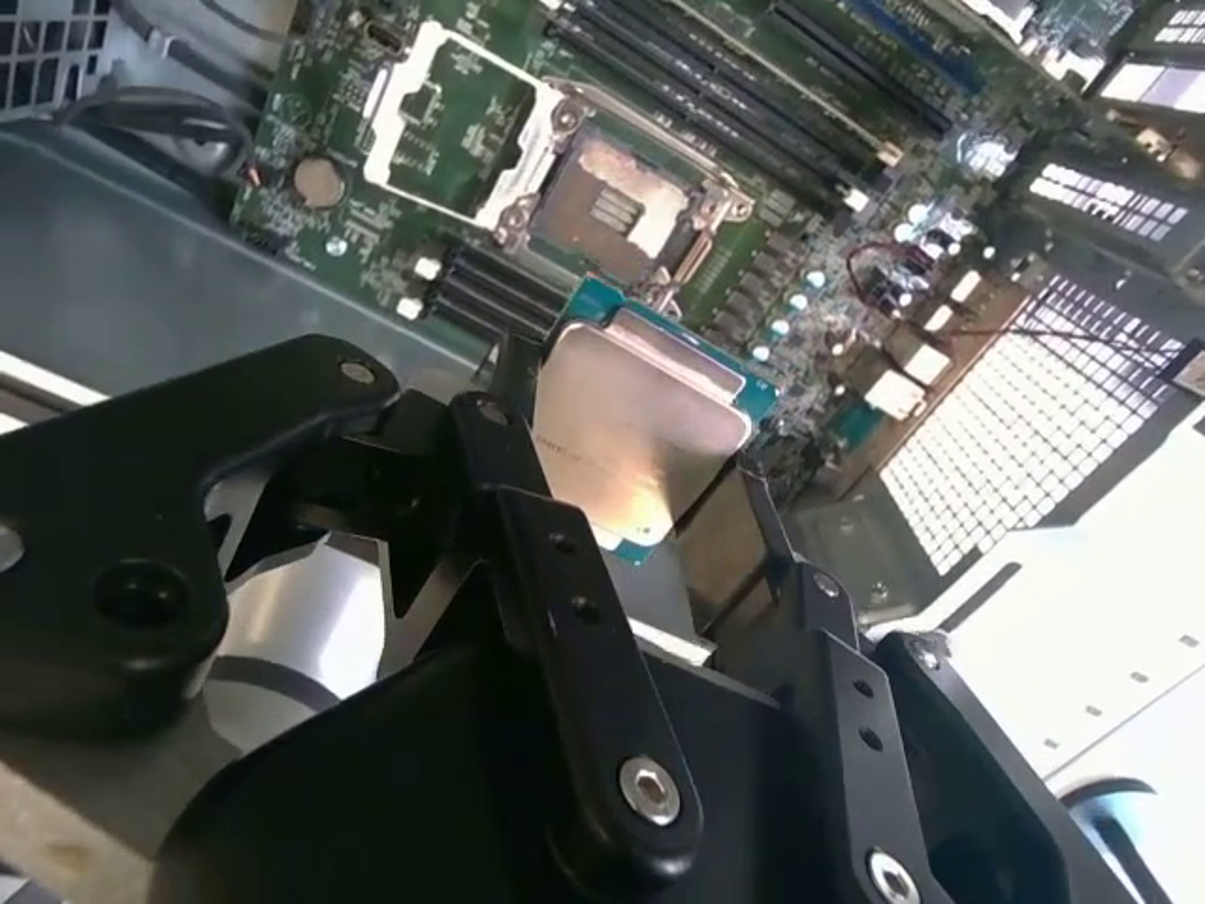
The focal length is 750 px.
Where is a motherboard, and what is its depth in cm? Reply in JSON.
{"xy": [465, 159], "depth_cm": 31.2}
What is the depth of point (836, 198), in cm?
31.5
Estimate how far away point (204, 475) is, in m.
0.075
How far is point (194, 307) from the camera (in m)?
0.329
